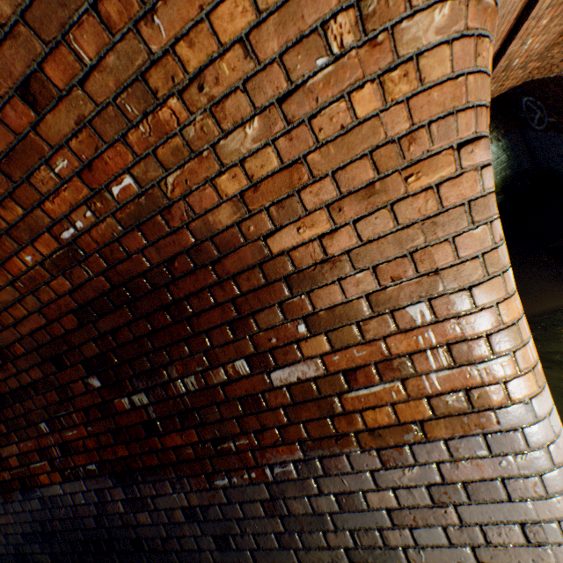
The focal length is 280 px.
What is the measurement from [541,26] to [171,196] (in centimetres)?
499

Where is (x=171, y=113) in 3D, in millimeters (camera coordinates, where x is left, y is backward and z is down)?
(375, -957, -570)

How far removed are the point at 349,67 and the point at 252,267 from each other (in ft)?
2.44

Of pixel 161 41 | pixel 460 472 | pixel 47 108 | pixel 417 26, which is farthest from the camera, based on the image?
pixel 460 472

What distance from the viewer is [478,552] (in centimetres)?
113

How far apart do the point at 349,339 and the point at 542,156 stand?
35.9 ft

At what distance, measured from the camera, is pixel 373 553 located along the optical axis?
1.29 meters

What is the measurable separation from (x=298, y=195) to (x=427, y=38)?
0.56 meters

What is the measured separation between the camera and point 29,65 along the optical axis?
2.95ft

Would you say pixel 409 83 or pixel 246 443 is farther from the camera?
pixel 246 443

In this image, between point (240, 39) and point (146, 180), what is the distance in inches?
23.0

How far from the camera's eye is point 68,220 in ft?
4.07

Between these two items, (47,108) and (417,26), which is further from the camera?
(47,108)

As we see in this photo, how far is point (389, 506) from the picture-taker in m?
1.23

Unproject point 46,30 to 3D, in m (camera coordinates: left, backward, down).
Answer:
(0.70, -0.84, -0.75)

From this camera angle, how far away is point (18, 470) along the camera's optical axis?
2.17 metres

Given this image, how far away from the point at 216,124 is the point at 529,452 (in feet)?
5.29

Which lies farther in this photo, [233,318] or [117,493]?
[117,493]

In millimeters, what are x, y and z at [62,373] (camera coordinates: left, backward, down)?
(1352, -1734, 566)

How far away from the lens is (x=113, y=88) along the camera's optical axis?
0.93 metres

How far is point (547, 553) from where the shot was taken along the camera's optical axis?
3.45ft

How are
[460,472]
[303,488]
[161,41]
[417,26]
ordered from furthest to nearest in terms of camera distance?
1. [303,488]
2. [460,472]
3. [161,41]
4. [417,26]

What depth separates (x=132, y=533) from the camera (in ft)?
6.05
